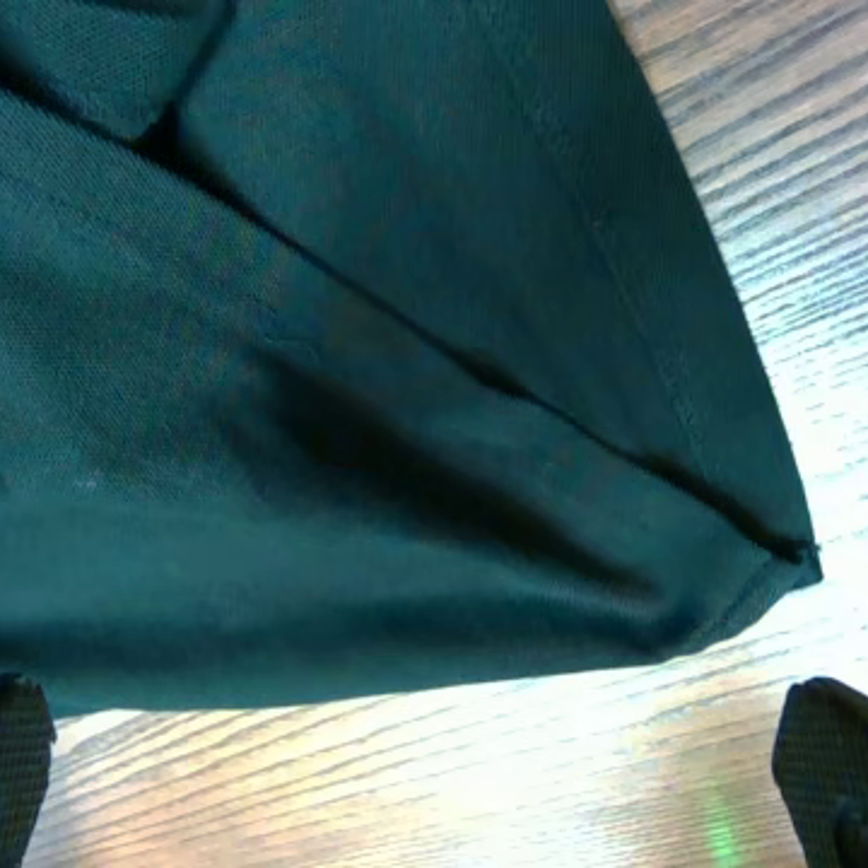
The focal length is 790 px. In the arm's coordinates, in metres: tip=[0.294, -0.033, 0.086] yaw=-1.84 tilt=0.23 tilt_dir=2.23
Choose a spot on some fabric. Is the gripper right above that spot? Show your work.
Fabric: pixel (208, 384)
Spot straight below the gripper: (475, 345)
Offset right in the picture: about -0.061 m
Offset up in the picture: about -0.013 m
Picture right, in the arm's axes = (cos(yaw), sin(yaw)) = (cos(-1.84), sin(-1.84)) = (-0.266, -0.964)
Picture up, in the arm's axes = (-sin(yaw), cos(yaw)) = (0.964, -0.266)
Move = offset right * picture right + offset up * picture up = -0.061 * (-0.266, -0.964) + (-0.013) * (0.964, -0.266) = (0.004, 0.062) m
Goal = tip + move = (0.294, -0.033) + (0.004, 0.062) = (0.298, 0.029) m
Distance to move = sqrt(0.004^2 + 0.062^2) = 0.062 m
Lined up (within 0.02 m)? 0.062 >= 0.02, so no
